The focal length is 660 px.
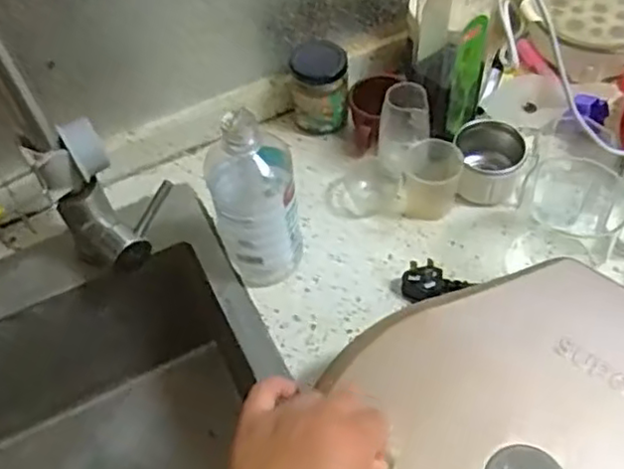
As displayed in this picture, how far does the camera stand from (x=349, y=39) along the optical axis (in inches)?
28.45

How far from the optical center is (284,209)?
54.4 cm

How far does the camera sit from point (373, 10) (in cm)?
72.1

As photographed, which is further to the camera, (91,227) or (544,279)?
(91,227)

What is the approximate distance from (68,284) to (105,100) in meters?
0.180

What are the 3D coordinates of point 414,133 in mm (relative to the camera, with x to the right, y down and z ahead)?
(100, -98, 636)

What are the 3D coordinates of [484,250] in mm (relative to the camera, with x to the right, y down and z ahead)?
(164, 16, 624)

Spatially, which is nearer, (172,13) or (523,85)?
(172,13)

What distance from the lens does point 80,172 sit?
1.795ft

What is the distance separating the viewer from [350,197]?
66.6cm

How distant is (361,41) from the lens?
2.409 ft

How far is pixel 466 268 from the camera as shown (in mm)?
613

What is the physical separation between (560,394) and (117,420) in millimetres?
497

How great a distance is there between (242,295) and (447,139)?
0.247 metres

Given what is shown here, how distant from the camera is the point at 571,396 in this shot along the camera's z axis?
0.417m

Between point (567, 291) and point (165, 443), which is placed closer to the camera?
point (567, 291)

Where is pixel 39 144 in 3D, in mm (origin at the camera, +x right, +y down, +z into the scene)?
(-211, -70, 508)

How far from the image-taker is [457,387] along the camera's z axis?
1.389ft

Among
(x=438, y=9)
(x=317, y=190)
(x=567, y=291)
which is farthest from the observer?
(x=317, y=190)

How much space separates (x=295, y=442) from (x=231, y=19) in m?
0.457

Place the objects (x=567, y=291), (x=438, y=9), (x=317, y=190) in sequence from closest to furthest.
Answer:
(x=567, y=291) < (x=438, y=9) < (x=317, y=190)

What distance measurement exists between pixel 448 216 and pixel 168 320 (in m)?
0.318

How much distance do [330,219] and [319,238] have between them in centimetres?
2.6
